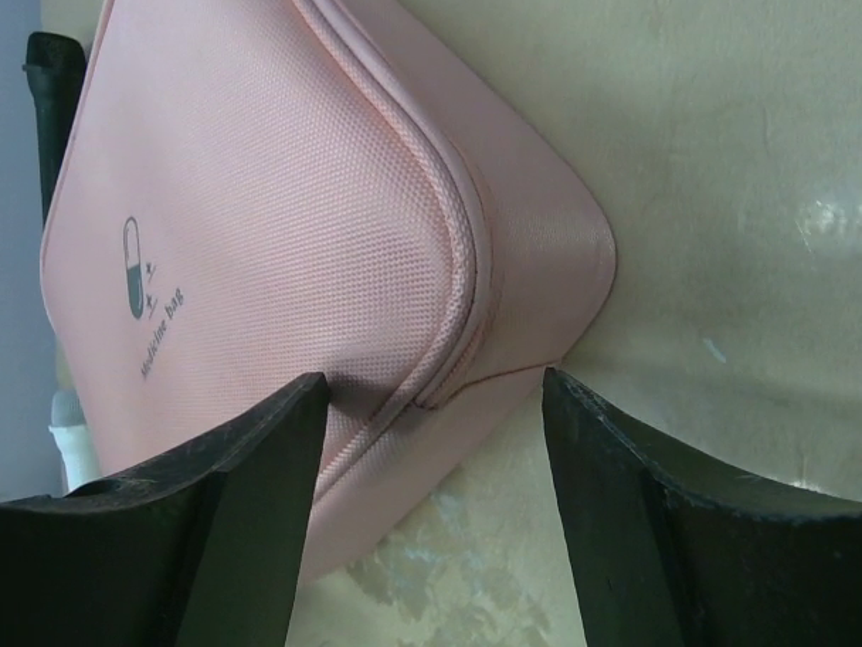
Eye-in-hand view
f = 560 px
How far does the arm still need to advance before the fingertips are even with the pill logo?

approx. 0.095 m

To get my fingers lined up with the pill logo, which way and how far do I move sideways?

left by 0.128 m

